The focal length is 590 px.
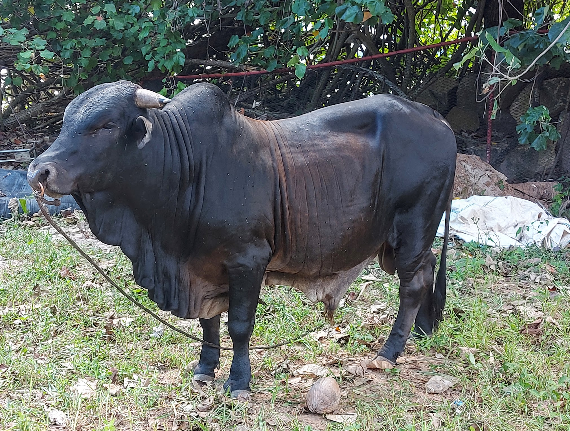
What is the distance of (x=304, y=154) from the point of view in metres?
3.12

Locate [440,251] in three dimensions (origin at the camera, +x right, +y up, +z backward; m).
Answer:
(1.42, -0.33, -5.35)

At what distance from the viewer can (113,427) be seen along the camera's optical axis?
2682 mm

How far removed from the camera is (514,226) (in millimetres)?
5680

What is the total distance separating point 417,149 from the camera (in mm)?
3309

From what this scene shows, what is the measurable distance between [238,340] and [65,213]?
3.93 m

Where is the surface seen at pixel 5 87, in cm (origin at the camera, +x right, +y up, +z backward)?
(-381, 174, -799)

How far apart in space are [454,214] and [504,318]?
2086 millimetres

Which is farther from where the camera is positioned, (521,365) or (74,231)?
(74,231)

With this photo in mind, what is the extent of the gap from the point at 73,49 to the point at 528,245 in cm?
535

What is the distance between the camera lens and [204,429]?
2738 millimetres

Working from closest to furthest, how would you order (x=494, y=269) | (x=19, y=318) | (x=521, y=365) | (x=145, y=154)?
(x=145, y=154), (x=521, y=365), (x=19, y=318), (x=494, y=269)

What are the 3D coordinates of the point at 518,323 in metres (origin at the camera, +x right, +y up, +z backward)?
(1.54, -0.71, -3.85)

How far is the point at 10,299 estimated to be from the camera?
417 centimetres

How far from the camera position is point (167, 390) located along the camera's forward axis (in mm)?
3102

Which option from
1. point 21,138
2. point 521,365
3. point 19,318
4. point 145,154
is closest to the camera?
point 145,154

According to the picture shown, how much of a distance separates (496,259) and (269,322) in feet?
7.42

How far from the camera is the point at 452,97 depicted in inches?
291

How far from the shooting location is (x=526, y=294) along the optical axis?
4.44 metres

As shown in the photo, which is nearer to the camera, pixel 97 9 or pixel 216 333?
pixel 216 333

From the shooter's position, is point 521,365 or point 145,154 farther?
point 521,365

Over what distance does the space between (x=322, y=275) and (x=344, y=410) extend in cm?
74

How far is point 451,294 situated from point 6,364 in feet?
10.1
